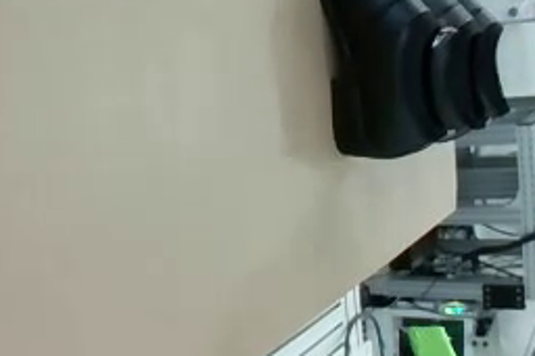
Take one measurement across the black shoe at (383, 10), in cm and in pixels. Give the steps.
Actual size ≈ 9.0 cm
Opposite edges: (326, 18), (424, 6)
Apparent size = sqrt((424 - 326)^2 + (18 - 6)^2) = 99 px
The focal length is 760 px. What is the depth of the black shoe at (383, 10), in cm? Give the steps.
Distance from the camera = focal length * actual size / apparent size = 760 * 9.0 / 99 = 69.1 cm
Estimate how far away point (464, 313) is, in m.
2.766
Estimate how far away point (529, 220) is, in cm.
239.6
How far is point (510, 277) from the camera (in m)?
2.639
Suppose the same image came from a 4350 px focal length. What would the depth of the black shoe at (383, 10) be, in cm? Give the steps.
Distance from the camera = focal length * actual size / apparent size = 4350 * 9.0 / 99 = 395.5 cm
